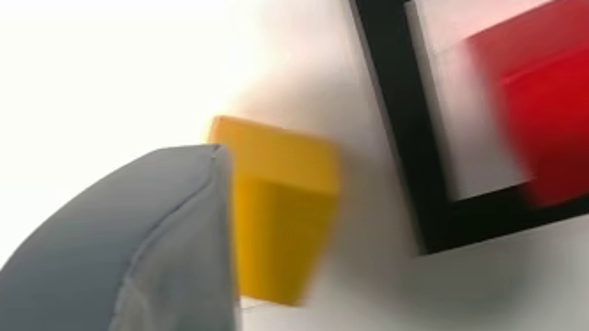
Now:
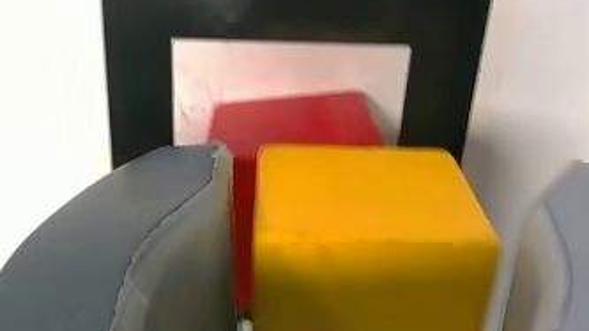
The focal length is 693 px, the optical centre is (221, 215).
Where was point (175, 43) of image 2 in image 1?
[419, 0]
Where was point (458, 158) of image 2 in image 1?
out of view
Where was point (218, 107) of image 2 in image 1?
[467, 41]
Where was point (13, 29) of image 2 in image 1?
[278, 39]
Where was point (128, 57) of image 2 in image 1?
[379, 27]
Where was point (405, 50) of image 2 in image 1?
out of view
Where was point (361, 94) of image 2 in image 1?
out of view
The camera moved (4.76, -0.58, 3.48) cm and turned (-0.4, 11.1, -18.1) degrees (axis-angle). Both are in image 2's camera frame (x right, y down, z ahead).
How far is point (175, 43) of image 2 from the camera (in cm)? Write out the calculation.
Match in image 1: (419, 0)
Lens distortion: small
Corrected for the turn = (419, 0) rotated by (0.4, -11.1, 18.1) degrees = (337, 53)
Shift in x = 337 - 175 = 162 px
Pixels from centre = 337 - 221 = 116 px
Depth = (focal length * move right - pixels from centre * move ahead) / shift = (693 * 4.76 - 116 * 3.48) / 162 = (3298.68 - 403.68) / 162 = 2895 / 162 = 17.9 cm
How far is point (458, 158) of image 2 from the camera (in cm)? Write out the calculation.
Match in image 1: out of view, so can't triangulate
Depth by eye: about 19.0 cm
